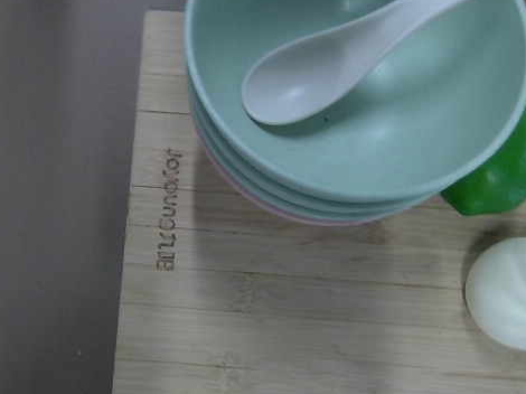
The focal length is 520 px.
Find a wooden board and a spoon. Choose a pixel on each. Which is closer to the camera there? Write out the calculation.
Wooden board: at (281, 325), depth: about 29.2 cm
Spoon: at (301, 77), depth: about 23.7 cm
Comparison: 23.7 < 29.2
Closer to the camera: spoon
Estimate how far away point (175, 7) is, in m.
0.329
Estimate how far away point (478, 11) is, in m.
0.219
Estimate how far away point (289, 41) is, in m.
0.250
